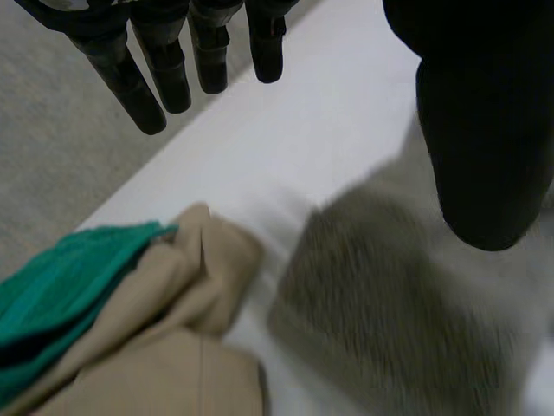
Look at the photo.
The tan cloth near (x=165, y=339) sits 20.6 centimetres from the camera.
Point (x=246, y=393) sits 18.3 centimetres from the camera.
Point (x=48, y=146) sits 52.0 centimetres from the camera.
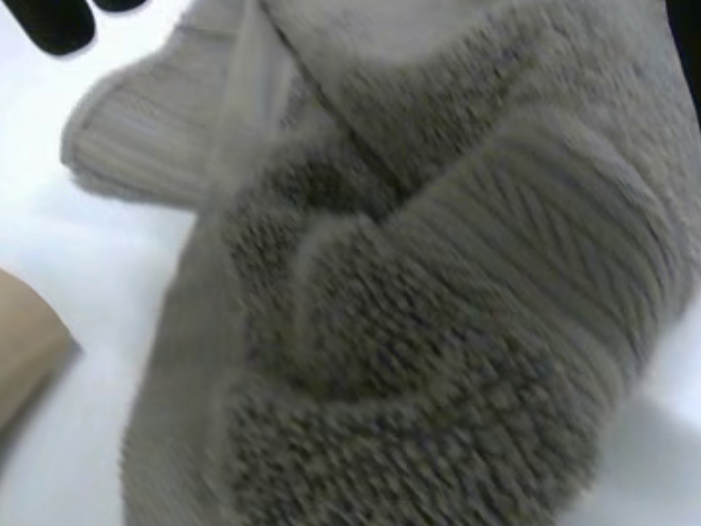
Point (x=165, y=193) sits 28.4 centimetres from the camera.
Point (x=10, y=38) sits 43.5 centimetres from the camera.
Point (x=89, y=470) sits 21.4 centimetres from the camera.
